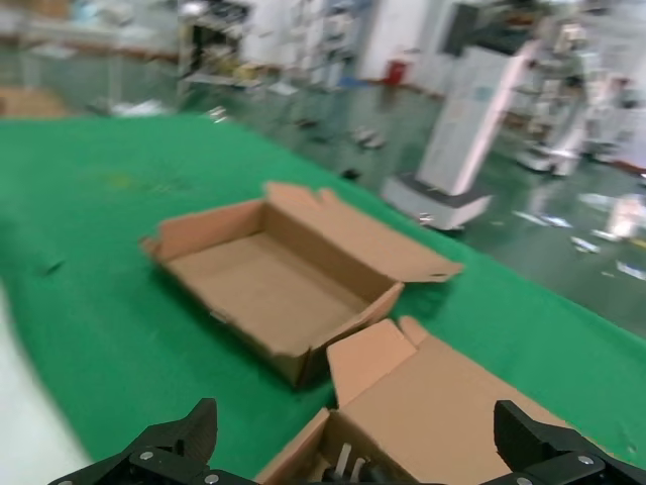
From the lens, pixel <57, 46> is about 4325 millimeters away.
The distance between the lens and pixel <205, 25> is 4145 millimeters.
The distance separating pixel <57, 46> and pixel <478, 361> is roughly 5491 millimeters.
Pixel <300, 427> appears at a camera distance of 349 millimeters.
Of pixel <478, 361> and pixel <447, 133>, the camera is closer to pixel <478, 361>.
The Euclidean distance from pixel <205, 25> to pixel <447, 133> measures 3110 millimeters.
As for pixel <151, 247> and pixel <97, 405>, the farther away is pixel <151, 247>.
